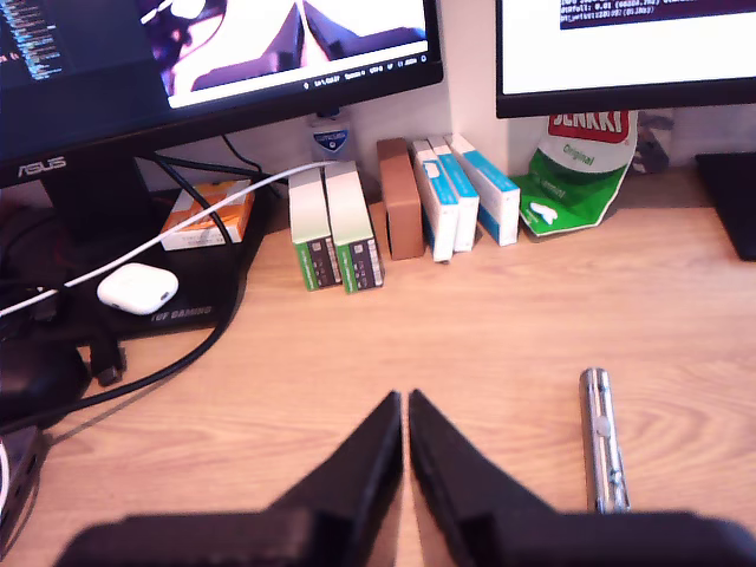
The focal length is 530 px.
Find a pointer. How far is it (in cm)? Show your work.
Location: (603, 443)
Edge pixels: (584, 443), (616, 438)
Apparent span = √((616 - 584)² + (443 - 438)²) = 32 px
Physical span ≈ 1.7 cm
Depth = focal length × physical span / apparent span = 530 × 1.7 / 32 = 28.2 cm
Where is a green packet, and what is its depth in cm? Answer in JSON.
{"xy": [573, 190], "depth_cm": 49.8}
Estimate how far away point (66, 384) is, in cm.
37.0
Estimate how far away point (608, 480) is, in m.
0.260
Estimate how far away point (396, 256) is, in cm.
47.2
